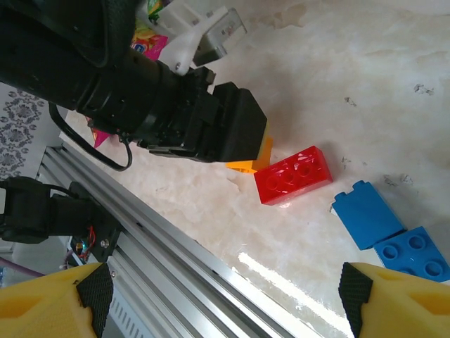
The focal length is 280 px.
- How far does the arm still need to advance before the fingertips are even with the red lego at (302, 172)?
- 0.145 m
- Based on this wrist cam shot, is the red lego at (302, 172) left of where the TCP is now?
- no
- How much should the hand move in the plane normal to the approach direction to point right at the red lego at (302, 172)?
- 0.067 m right, 0.032 m down
